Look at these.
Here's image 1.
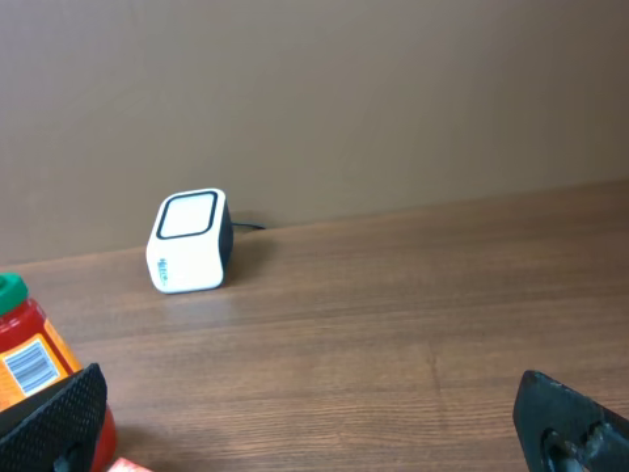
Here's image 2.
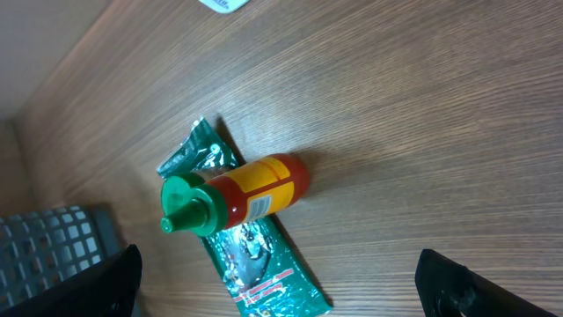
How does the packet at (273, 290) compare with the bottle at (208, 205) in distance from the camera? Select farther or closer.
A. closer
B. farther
B
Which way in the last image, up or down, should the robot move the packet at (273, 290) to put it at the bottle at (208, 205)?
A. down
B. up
B
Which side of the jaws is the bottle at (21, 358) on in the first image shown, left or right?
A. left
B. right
A
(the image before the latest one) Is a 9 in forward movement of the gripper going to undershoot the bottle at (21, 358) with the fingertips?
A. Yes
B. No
B
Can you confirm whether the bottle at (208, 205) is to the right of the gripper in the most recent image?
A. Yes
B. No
B
